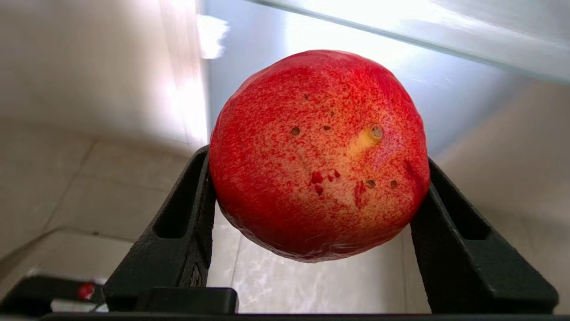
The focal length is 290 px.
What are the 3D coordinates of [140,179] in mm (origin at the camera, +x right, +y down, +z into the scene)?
(-534, 68, 1059)

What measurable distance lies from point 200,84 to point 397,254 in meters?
0.928

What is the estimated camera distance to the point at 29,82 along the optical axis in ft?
2.759

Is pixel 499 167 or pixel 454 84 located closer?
pixel 454 84

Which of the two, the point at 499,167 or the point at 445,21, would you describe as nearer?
the point at 445,21

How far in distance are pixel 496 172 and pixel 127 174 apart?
1292 millimetres

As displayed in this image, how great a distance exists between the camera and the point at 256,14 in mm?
478

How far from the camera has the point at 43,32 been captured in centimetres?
67.2

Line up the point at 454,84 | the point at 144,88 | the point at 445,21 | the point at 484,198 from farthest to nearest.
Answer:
the point at 484,198 > the point at 144,88 > the point at 454,84 > the point at 445,21

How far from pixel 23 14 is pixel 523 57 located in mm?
922

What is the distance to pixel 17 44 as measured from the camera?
2.348ft

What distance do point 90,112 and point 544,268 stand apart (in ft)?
6.003

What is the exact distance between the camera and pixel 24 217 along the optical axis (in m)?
0.934

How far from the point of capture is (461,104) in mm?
601

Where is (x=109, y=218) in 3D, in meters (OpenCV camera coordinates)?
(-0.604, 0.198, 0.980)

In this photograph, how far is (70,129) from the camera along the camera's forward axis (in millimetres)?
1045

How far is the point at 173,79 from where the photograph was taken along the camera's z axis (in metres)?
0.757
